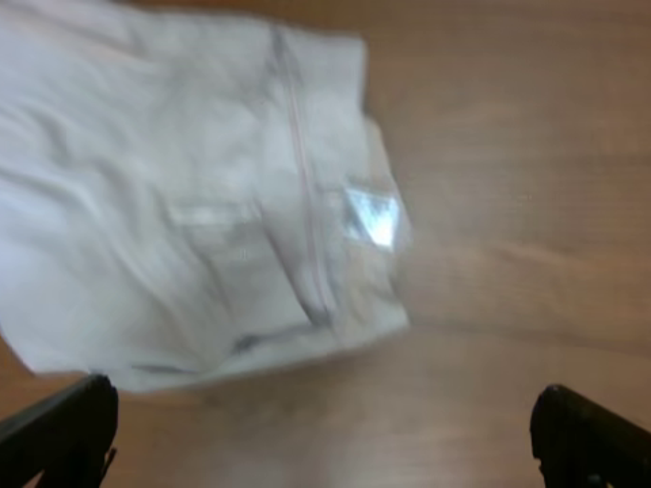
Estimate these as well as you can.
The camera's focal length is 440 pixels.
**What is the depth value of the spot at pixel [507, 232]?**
15.1 inches

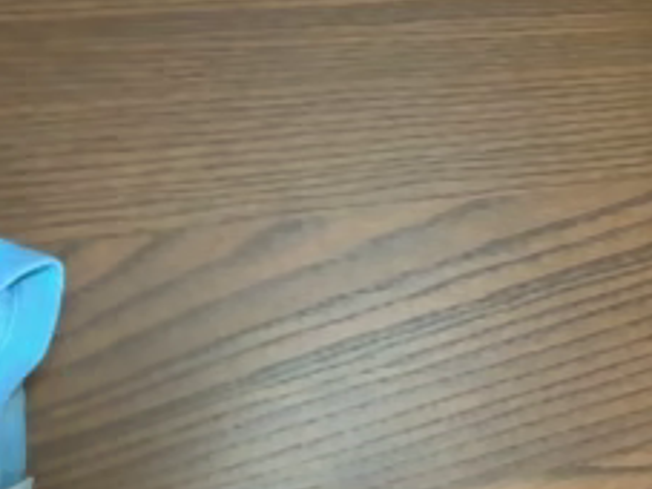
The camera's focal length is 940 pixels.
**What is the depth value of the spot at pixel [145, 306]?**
14.8 inches

